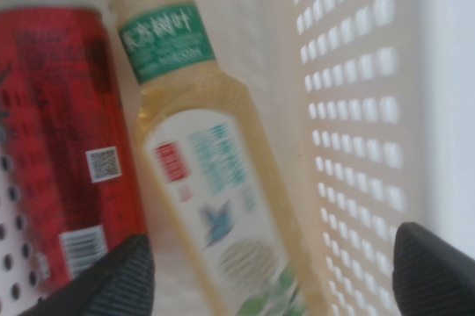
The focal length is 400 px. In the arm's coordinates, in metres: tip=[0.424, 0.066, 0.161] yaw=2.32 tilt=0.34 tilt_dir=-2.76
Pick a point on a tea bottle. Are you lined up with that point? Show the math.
Tea bottle: pixel (209, 193)
Going straight down, the gripper lands at: (255, 219)
Gap right in the image ≈ -0.020 m
Gap up in the image ≈ 0.013 m
Image right, in the arm's axes = (cos(yaw), sin(yaw)) = (cos(2.32), sin(2.32)) = (-0.681, 0.732)
Image up, in the arm's axes = (-sin(yaw), cos(yaw)) = (-0.732, -0.681)
Move = gap right * image right + gap up * image up = -0.020 * (-0.681, 0.732) + 0.013 * (-0.732, -0.681) = (0.004, -0.023) m
Goal = tip + move = (0.424, 0.066) + (0.004, -0.023) = (0.428, 0.043) m
Length of the move = sqrt(0.004^2 + (-0.023)^2) = 0.023 m
Lined up (within 0.02 m)? 0.023 >= 0.02, so no
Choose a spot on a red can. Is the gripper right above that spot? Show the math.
Red can: pixel (53, 150)
Going straight down, the gripper lands at: (255, 219)
Gap right in the image ≈ -0.089 m
Gap up in the image ≈ 0.034 m
Image right, in the arm's axes = (cos(yaw), sin(yaw)) = (cos(2.32), sin(2.32)) = (-0.681, 0.732)
Image up, in the arm's axes = (-sin(yaw), cos(yaw)) = (-0.732, -0.681)
Move = gap right * image right + gap up * image up = -0.089 * (-0.681, 0.732) + 0.034 * (-0.732, -0.681) = (0.036, -0.088) m
Goal = tip + move = (0.424, 0.066) + (0.036, -0.088) = (0.460, -0.022) m
Length of the move = sqrt(0.036^2 + (-0.088)^2) = 0.095 m
Lined up (within 0.02 m)? 0.095 >= 0.02, so no
